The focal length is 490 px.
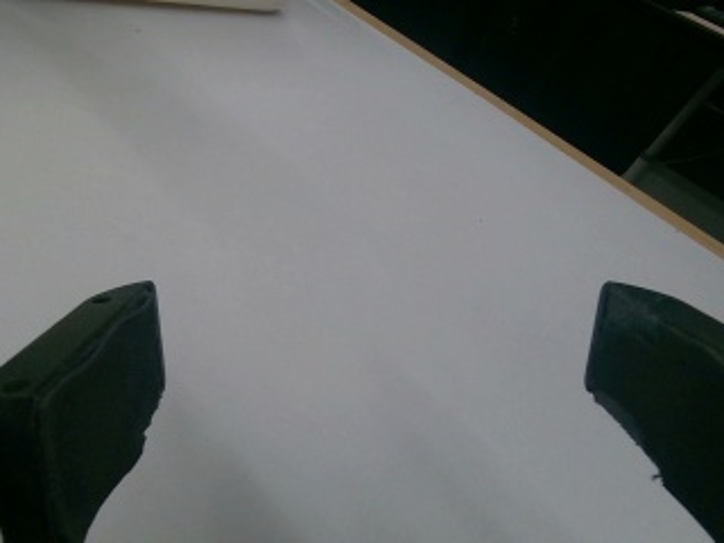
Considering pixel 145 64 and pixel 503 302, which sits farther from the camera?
pixel 145 64

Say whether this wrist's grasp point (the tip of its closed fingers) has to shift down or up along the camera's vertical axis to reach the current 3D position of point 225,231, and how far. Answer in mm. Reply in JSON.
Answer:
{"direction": "up", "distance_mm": 25}

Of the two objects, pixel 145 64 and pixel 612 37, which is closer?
pixel 145 64

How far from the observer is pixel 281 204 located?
0.230 m

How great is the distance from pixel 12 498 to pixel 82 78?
0.249m

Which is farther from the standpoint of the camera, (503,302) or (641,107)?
(641,107)

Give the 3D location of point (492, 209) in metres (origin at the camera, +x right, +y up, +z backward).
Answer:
(0.078, 0.038, -0.302)

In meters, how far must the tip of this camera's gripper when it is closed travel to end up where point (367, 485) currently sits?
0.065

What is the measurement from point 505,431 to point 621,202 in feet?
0.897

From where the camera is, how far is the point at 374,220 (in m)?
0.248

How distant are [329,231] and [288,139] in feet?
0.257

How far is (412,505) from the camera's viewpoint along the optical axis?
14.8 cm

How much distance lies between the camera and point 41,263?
15.9cm

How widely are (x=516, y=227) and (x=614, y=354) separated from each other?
22.0 cm

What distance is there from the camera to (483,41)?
1463 millimetres

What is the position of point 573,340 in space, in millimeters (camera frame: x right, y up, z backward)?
(99, -32, -236)

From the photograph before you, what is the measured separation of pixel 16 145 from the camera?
0.193 meters

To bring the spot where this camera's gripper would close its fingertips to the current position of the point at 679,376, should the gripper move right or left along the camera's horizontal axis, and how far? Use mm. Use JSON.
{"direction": "right", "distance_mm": 43}

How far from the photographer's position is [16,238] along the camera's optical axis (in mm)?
162

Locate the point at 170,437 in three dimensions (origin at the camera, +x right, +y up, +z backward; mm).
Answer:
(-54, -47, -135)

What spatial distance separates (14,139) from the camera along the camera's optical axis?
19.6 centimetres

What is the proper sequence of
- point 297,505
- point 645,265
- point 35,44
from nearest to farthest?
point 297,505 < point 35,44 < point 645,265

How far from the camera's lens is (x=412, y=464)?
6.21 inches

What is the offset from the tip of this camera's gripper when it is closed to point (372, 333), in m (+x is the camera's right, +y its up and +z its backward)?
(0.001, -0.016, -0.080)

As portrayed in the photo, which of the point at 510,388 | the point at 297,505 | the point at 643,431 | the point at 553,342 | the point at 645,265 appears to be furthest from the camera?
the point at 645,265

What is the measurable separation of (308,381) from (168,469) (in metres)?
0.053
